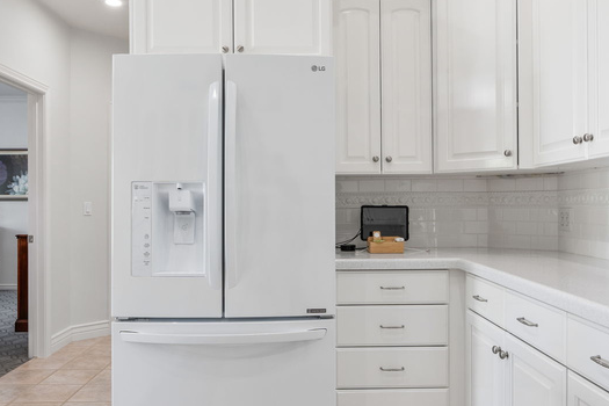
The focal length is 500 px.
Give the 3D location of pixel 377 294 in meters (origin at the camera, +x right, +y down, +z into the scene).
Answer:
(0.32, 0.40, 2.22)

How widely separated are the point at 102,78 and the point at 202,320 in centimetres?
317

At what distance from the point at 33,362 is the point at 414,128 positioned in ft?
10.4

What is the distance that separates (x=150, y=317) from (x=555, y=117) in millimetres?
1796

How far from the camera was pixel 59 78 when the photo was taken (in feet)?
13.1

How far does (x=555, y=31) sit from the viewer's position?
6.68ft

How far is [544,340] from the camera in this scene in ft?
4.85

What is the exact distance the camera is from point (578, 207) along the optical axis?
2374mm

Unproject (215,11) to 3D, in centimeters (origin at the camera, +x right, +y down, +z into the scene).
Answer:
(-40, -86, 225)

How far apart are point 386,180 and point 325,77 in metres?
1.04

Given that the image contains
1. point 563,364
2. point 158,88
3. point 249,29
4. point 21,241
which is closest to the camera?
point 563,364

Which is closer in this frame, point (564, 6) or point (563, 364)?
point (563, 364)

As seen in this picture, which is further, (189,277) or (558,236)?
(558,236)

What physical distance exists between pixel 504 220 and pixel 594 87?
111 cm

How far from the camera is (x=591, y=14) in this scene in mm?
1776

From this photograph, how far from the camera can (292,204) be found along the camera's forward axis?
193 centimetres

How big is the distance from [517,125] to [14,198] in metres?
6.50

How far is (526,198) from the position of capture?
2.67 m

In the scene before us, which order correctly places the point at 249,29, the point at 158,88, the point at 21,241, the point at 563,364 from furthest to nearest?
the point at 21,241
the point at 249,29
the point at 158,88
the point at 563,364

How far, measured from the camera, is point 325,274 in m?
1.94

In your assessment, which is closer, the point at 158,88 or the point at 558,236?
the point at 158,88

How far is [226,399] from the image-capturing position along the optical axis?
194cm

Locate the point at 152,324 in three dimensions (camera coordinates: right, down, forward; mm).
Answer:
(-575, 459, 1904)
